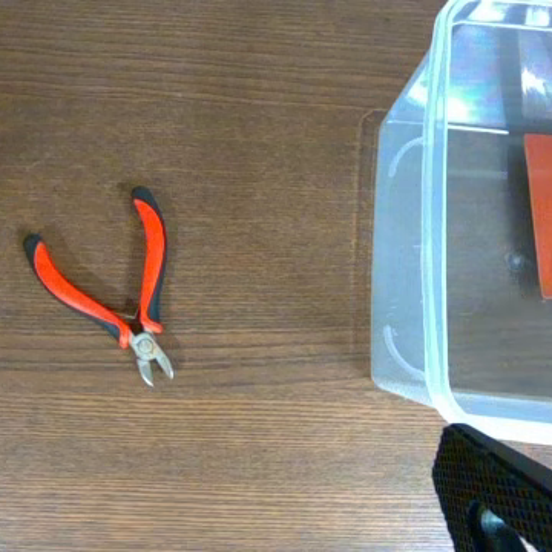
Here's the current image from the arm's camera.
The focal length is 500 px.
### Looking at the image, how far left or right of the fingertips is the container located at <531, 368>?
Close to 18.7 centimetres to the right.

### Does the end effector have to travel left to line up with the orange pliers located at <138, 339>? Return a boolean.
true

### Checking: how far is the container located at <531, 368> from my camera right now?
I'd say 28.3 centimetres.

### Estimate the camera's range to the orange pliers located at <138, 339>.
I'd estimate 27.1 centimetres.

